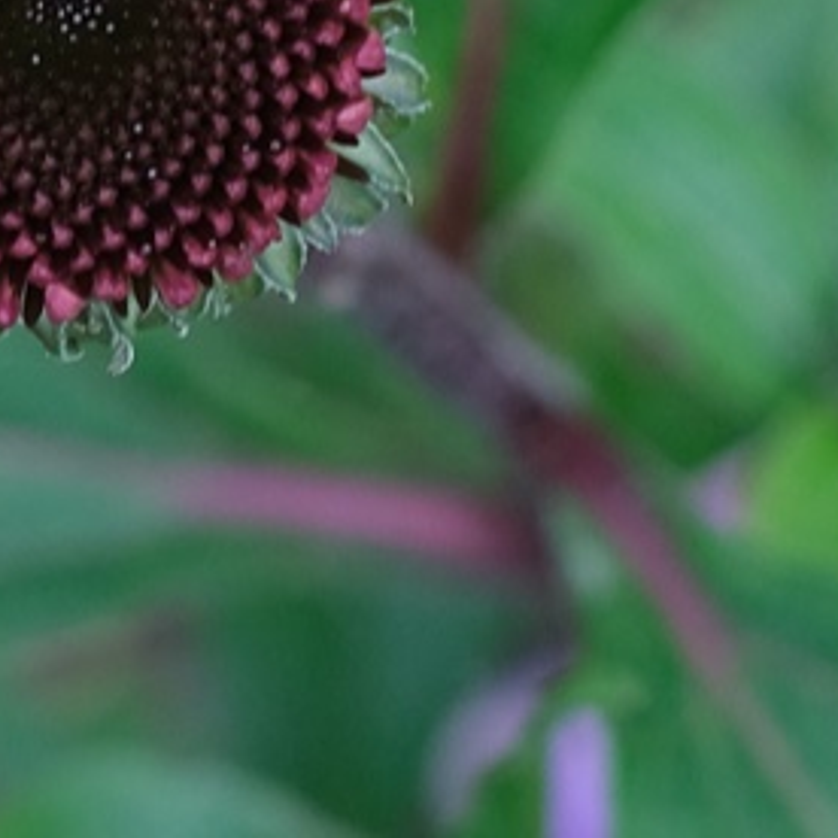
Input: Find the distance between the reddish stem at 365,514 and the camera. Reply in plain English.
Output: About 19.0 cm from the camera.
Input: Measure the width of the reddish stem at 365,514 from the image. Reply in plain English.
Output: I'd put it at 0.3 cm.
